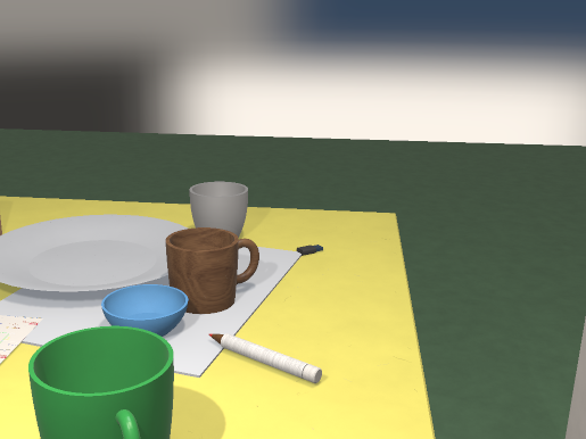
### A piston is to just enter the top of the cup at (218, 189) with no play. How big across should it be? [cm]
7

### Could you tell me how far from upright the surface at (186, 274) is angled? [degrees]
3

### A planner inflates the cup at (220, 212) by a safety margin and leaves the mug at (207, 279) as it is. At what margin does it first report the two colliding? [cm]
13

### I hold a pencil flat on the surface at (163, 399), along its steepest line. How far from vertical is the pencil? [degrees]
3

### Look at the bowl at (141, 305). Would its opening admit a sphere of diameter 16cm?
Nope.

